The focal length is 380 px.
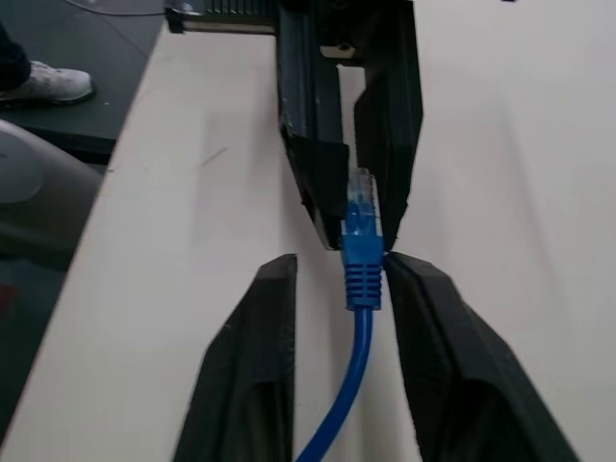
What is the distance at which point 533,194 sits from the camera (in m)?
0.20

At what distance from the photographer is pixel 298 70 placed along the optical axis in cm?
10.1

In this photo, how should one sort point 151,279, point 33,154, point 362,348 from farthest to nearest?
point 33,154
point 151,279
point 362,348

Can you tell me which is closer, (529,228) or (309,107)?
(309,107)

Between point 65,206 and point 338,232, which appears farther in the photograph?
point 65,206

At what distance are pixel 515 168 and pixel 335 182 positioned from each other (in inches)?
6.05

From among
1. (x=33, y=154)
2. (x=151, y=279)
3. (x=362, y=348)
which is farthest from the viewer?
(x=33, y=154)

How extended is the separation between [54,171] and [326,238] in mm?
292

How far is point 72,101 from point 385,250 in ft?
3.96

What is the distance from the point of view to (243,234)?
16.9 cm

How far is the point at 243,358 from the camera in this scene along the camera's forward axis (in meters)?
0.06

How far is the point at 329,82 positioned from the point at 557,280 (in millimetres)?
157

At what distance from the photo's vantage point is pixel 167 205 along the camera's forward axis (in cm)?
17.0

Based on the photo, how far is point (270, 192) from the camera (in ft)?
0.59

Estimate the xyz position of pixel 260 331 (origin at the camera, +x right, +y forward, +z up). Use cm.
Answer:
(-0.8, 6.9, -1.8)

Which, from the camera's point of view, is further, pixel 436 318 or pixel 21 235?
pixel 21 235

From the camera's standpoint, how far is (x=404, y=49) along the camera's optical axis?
0.358 ft

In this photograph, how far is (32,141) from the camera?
30.1 centimetres

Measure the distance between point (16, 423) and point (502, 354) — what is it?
15.7 cm

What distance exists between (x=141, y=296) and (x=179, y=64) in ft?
0.42

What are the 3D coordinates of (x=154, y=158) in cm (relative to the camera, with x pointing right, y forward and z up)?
(-7.1, 18.0, 3.5)

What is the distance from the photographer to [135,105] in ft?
0.63

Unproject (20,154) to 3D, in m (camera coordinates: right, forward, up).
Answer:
(-0.215, 0.285, 0.059)
